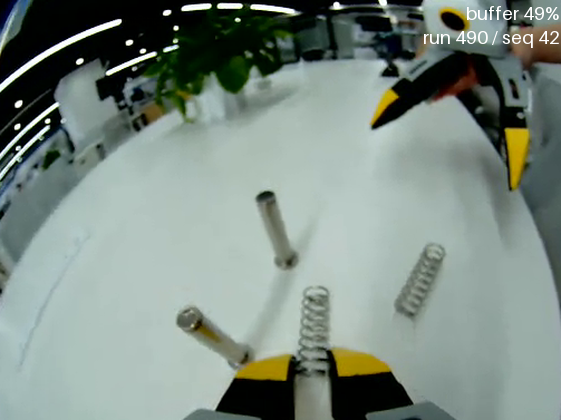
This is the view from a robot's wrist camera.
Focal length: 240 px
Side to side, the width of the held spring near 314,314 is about 1.7 cm.
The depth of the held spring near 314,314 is 13.7 cm.
